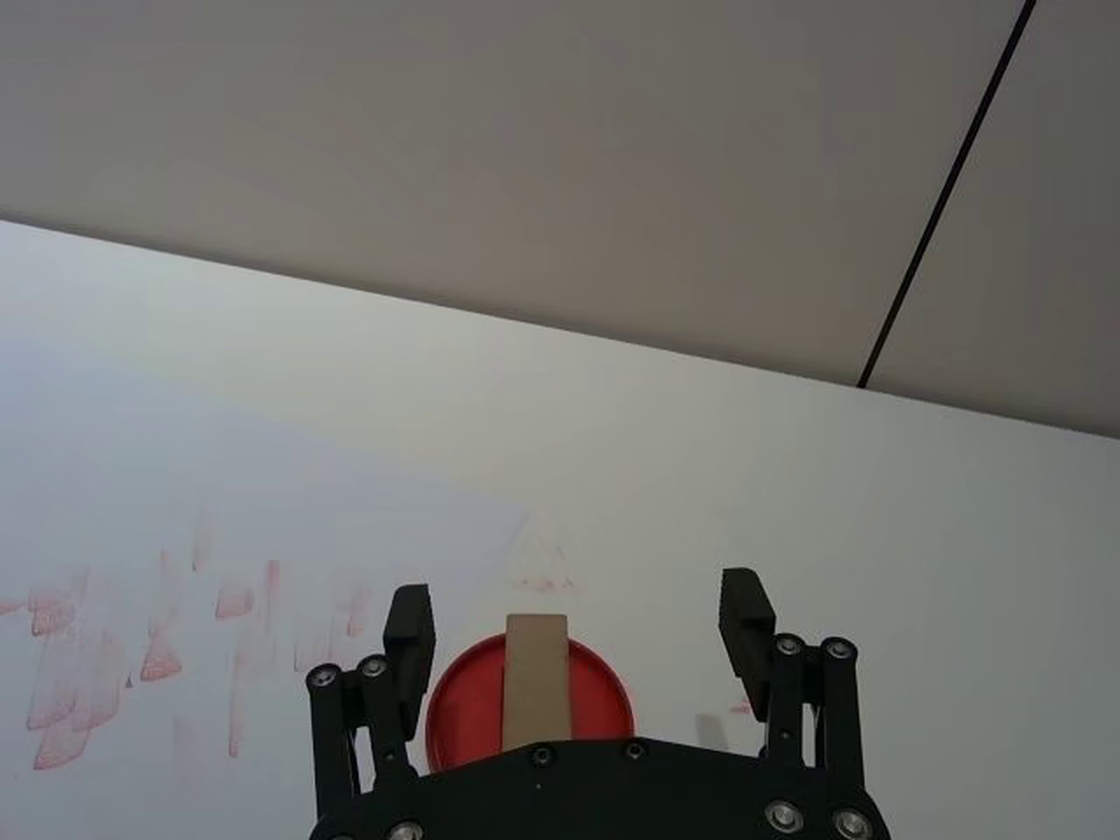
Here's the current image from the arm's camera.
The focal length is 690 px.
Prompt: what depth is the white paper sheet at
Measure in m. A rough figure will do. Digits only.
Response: 0.25

